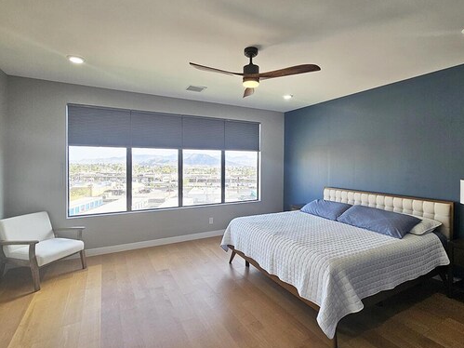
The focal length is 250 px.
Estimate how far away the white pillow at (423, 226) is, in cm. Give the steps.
Edges: (409, 232), (441, 223)
Real size ≈ 39.3 cm
Apparent size = √((441 − 409)² + (232 − 223)²) = 33 px
Distance = focal length × real size ÷ apparent size = 250 × 39.3 ÷ 33 = 297.7 cm
